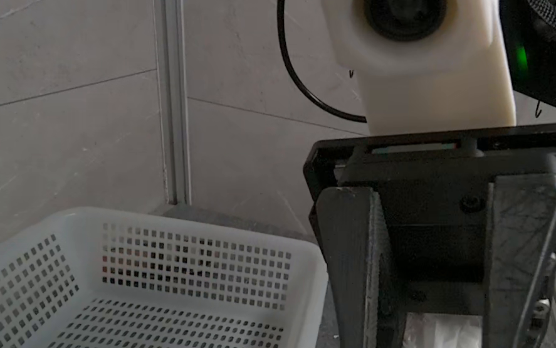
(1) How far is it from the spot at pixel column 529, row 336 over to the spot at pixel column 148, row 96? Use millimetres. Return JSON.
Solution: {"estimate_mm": 810}
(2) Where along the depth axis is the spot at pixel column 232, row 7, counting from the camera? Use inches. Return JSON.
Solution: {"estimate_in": 31.0}
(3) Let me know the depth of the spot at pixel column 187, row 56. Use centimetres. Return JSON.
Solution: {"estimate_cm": 84.0}
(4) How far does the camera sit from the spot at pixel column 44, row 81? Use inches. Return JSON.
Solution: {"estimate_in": 25.4}
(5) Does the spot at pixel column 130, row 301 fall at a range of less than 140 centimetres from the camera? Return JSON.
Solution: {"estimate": true}
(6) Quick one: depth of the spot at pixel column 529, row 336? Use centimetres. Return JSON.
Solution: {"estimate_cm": 10.5}
